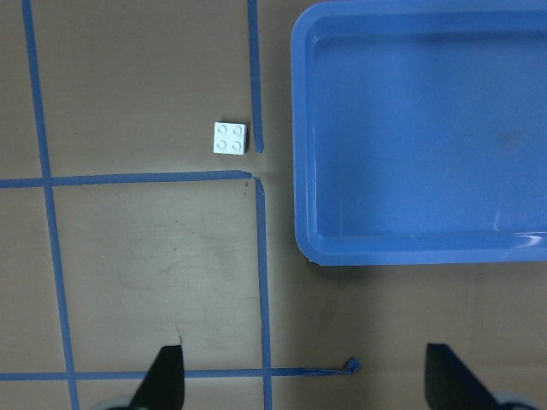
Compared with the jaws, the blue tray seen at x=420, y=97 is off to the right.
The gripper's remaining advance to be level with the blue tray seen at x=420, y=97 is 11.2 inches.
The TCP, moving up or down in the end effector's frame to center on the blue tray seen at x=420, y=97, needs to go 5.7 inches up.
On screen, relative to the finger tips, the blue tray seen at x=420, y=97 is higher.
